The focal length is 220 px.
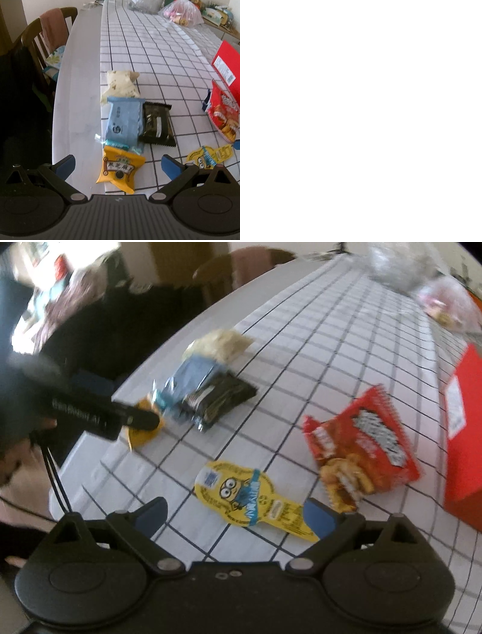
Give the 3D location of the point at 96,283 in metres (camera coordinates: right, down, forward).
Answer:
(-1.053, -1.229, 1.090)

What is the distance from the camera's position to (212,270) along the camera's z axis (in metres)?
0.57

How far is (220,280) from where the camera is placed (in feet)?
2.05

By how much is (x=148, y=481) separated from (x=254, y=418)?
129mm

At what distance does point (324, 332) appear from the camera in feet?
1.01

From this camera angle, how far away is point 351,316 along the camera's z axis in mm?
335

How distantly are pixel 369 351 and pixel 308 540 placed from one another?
0.29 m

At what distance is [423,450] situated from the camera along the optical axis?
192mm

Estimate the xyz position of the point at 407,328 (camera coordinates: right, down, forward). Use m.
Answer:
(0.355, -0.247, 0.316)

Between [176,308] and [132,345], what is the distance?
18.1cm

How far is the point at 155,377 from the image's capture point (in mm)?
294

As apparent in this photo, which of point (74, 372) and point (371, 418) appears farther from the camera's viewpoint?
point (74, 372)

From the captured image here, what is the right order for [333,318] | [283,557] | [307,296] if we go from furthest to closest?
[307,296] > [333,318] > [283,557]

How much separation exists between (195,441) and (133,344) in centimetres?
49.5

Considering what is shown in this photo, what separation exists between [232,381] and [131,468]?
0.467 ft

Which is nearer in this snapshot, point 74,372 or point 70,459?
point 70,459

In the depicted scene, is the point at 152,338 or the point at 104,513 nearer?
the point at 104,513

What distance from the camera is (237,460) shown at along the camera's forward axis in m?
0.21

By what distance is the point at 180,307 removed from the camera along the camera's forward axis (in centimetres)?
59.2

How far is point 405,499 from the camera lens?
0.17 metres

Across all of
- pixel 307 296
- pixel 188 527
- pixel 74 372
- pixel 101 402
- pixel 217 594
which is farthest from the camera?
pixel 74 372

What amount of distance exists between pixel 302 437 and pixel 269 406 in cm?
5.1

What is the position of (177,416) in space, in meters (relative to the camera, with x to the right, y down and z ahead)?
(-0.067, -0.035, 0.244)
